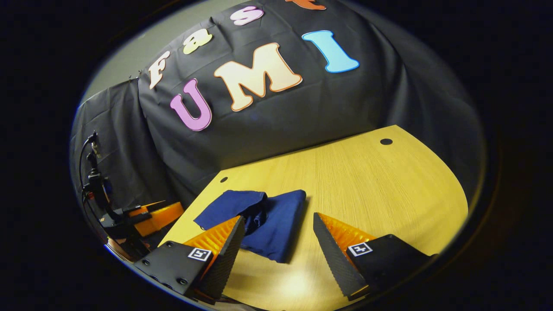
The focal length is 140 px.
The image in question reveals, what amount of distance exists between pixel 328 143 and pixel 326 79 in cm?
36.8

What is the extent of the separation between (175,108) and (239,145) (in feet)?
1.658

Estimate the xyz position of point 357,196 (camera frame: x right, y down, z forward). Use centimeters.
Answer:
(23.3, 12.5, 34.1)

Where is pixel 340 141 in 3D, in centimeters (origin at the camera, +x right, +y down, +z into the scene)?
(32.6, -10.2, 66.1)

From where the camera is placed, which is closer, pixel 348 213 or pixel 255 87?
pixel 348 213

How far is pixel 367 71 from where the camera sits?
408mm

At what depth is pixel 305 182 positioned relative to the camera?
0.496m

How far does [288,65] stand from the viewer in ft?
1.538

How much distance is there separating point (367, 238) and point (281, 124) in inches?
24.49

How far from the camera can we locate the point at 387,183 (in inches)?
12.72

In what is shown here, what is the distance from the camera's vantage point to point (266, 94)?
56.3 centimetres

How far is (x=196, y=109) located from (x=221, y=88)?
0.206 meters

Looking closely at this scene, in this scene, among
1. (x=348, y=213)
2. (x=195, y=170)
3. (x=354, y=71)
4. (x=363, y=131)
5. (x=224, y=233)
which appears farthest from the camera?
(x=195, y=170)

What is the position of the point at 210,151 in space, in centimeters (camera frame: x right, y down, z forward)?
(-41.1, -4.9, 78.8)

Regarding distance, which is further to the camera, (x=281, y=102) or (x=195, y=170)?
(x=195, y=170)

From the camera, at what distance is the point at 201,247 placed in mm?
74

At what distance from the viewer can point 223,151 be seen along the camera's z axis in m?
0.776

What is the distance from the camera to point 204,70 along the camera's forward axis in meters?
0.494

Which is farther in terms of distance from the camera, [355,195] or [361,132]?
[361,132]

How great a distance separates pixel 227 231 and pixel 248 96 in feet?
2.048

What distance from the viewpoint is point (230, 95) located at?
0.577 meters

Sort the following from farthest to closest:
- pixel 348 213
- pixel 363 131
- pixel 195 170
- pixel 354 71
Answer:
pixel 195 170, pixel 363 131, pixel 354 71, pixel 348 213

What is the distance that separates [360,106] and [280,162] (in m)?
0.513
